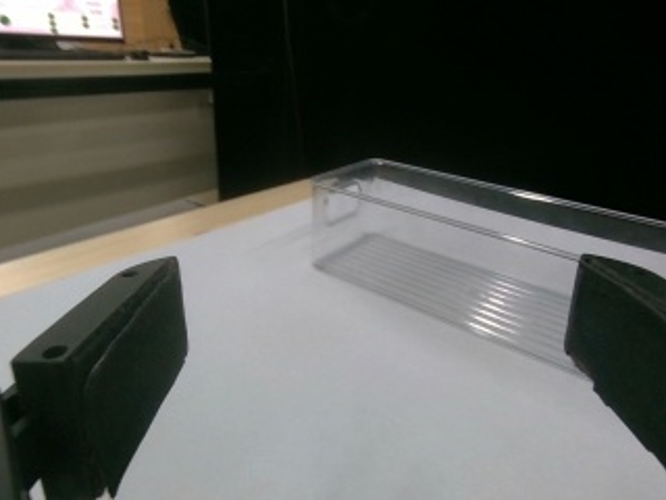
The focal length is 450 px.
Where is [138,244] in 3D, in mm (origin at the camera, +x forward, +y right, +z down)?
(440, -190, -5)

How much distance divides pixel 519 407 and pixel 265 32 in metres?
1.304

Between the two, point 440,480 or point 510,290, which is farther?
point 510,290

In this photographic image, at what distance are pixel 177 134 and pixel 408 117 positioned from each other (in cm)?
91.4

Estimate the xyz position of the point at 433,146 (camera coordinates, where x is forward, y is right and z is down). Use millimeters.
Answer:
(1058, 236, -242)

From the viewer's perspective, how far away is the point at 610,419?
236 millimetres

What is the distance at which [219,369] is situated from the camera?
25.5cm

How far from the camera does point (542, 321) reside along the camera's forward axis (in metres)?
0.273

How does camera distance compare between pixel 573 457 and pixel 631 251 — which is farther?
pixel 631 251

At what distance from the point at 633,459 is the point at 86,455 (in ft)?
0.803

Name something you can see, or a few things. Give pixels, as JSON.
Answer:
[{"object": "clear plastic bin", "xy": [515, 255]}]

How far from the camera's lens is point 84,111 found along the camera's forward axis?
1337 mm

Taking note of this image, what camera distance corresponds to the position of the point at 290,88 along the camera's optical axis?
1405mm

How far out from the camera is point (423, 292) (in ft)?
1.034

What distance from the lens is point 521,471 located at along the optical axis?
0.205 meters

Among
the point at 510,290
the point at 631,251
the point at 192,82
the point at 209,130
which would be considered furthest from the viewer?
the point at 209,130

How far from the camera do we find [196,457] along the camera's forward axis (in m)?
0.202

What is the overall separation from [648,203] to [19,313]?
866mm
